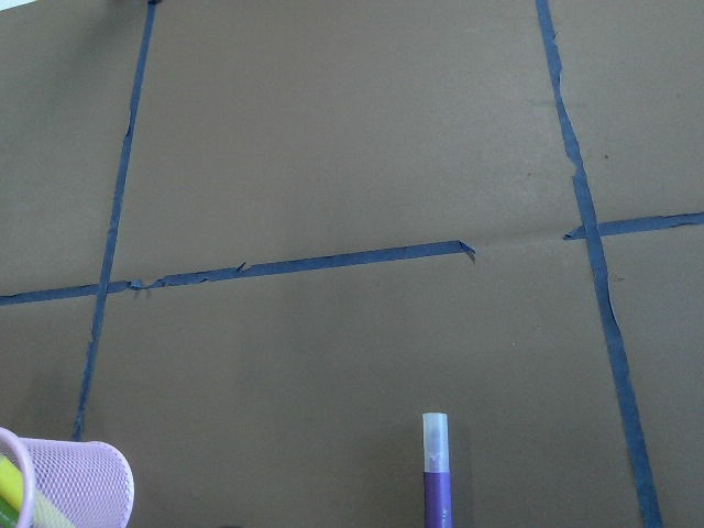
Input: How far into the scene is the point at x=473, y=496, counting from the camera? Round it.
Output: 31 centimetres
Input: Which is further into the scene, the point at x=477, y=413 or the point at x=472, y=227?
Output: the point at x=472, y=227
Input: Is it the point at x=260, y=486 or the point at x=150, y=339 that's closer to the camera?
Output: the point at x=260, y=486
Input: Compare the depth of the point at x=400, y=150 and the point at x=430, y=492. Which is farther?
Output: the point at x=400, y=150
Input: Calculate the distance from the point at x=473, y=496 to the point at x=150, y=339. Round it.
Output: 27 centimetres
